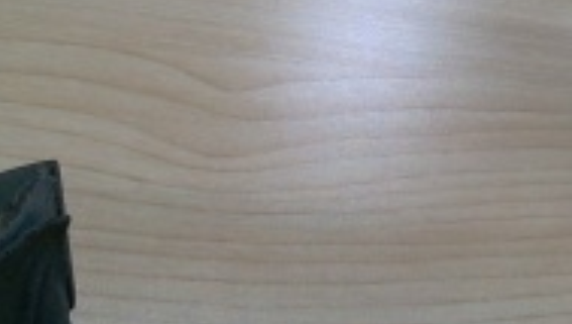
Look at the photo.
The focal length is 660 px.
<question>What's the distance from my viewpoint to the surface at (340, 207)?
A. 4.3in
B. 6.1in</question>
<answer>B</answer>
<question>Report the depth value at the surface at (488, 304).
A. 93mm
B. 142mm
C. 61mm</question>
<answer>B</answer>
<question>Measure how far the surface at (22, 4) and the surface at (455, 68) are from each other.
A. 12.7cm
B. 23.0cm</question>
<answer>A</answer>
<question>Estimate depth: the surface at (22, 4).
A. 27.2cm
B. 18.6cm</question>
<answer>B</answer>
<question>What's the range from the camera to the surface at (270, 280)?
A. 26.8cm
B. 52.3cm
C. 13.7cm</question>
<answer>C</answer>
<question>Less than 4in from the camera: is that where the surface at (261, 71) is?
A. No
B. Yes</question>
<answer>A</answer>
